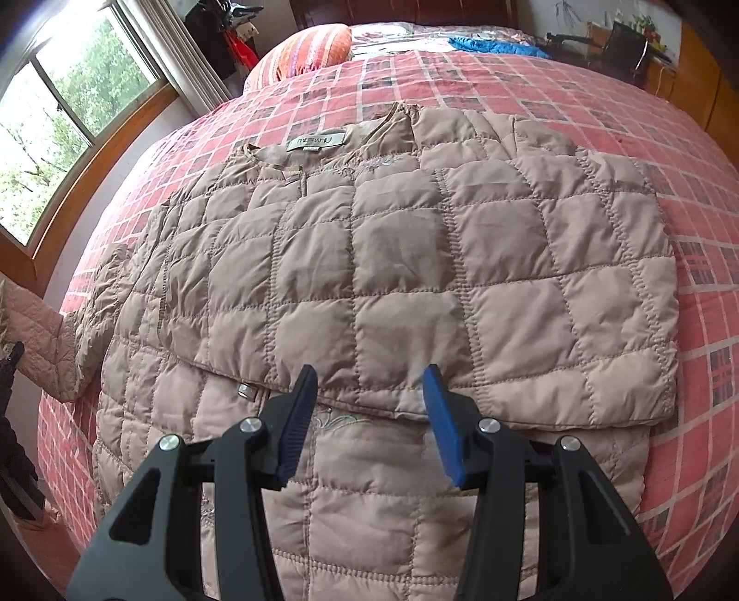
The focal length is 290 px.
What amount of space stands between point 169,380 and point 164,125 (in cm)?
185.6

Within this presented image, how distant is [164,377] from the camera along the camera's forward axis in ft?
0.578

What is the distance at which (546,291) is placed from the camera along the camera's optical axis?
0.130m

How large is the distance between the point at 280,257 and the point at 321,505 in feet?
0.479

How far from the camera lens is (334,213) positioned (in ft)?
0.566

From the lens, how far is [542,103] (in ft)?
0.757

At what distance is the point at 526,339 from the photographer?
4.94 inches

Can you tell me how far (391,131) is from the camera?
220mm

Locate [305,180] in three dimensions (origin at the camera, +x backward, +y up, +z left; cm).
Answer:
(-23.2, 11.0, 5.8)

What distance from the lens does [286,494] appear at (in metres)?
0.126

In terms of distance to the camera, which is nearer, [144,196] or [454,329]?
[454,329]

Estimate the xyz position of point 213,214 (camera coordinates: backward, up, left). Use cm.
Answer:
(-24.0, 8.9, 15.6)

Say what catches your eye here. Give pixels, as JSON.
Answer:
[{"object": "plaid bed", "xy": [601, 116]}]

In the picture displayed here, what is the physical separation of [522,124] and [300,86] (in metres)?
0.401

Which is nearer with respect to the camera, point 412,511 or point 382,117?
point 412,511

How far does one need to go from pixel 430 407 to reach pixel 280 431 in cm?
5.8

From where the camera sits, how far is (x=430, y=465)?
119 mm
